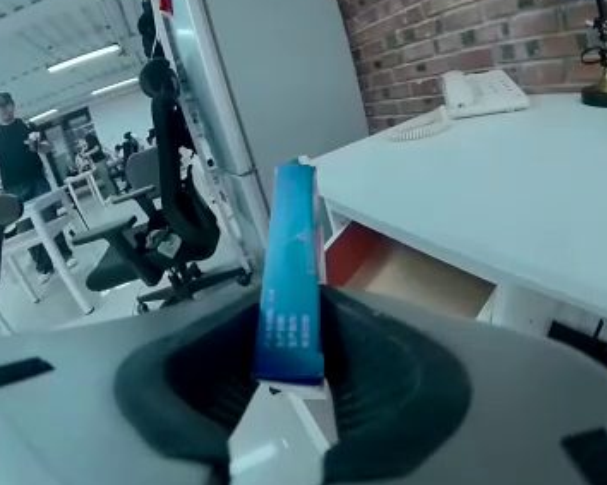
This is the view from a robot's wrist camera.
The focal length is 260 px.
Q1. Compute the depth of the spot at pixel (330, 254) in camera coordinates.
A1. about 19.2in

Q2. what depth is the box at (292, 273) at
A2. about 4.3in

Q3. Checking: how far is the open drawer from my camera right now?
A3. about 17.8in

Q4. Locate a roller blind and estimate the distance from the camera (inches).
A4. not in frame

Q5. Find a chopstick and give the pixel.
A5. can't see any chopstick

